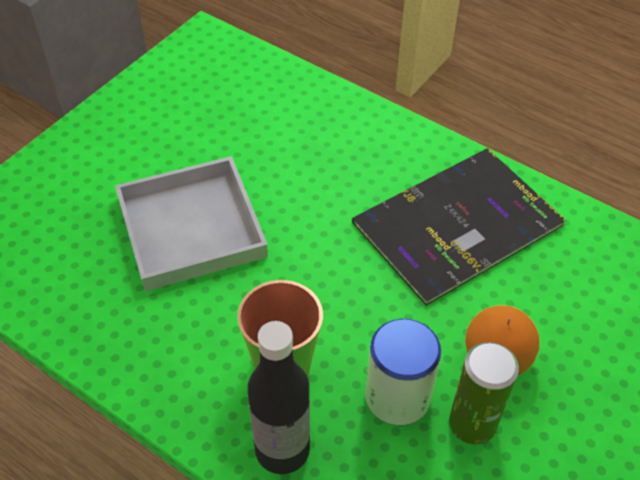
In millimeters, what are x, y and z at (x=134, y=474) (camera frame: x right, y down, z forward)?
(-408, 516, 1878)

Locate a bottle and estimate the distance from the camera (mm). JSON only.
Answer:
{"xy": [279, 403], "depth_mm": 795}

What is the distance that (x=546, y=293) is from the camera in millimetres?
1059

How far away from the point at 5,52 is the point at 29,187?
4.975 ft

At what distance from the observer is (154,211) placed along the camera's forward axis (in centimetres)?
113.2

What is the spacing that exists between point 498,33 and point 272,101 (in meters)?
1.762

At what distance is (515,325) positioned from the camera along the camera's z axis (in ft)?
3.083

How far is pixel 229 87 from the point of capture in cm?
128.8

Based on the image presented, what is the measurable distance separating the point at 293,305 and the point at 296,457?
0.167 meters

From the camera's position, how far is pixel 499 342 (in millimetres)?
932

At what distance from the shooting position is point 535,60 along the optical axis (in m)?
2.748

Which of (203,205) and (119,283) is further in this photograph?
(203,205)

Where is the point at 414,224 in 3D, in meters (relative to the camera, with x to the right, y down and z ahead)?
(0.123, -0.020, 1.112)

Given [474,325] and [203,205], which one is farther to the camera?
[203,205]

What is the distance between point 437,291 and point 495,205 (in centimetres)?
16.5

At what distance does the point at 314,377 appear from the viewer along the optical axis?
3.227 feet

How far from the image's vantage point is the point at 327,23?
2.857 m

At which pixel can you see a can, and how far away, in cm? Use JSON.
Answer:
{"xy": [402, 371], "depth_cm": 86.4}

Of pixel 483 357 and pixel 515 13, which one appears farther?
pixel 515 13
